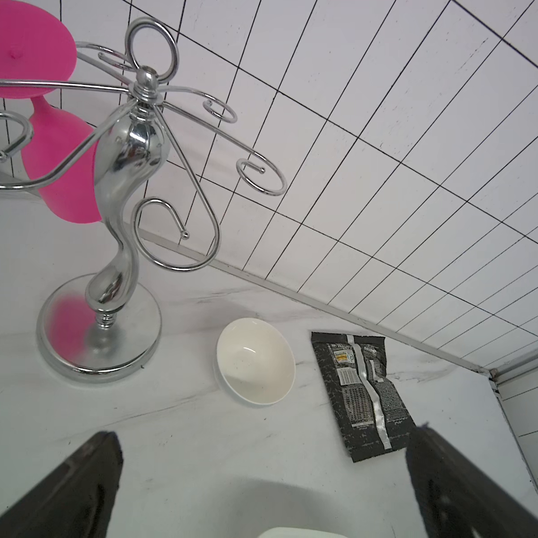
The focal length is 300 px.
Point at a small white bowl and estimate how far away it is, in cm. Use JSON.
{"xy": [256, 366], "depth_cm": 45.6}
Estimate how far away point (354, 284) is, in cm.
62.2
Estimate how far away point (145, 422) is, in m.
0.363
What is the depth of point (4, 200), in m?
0.457
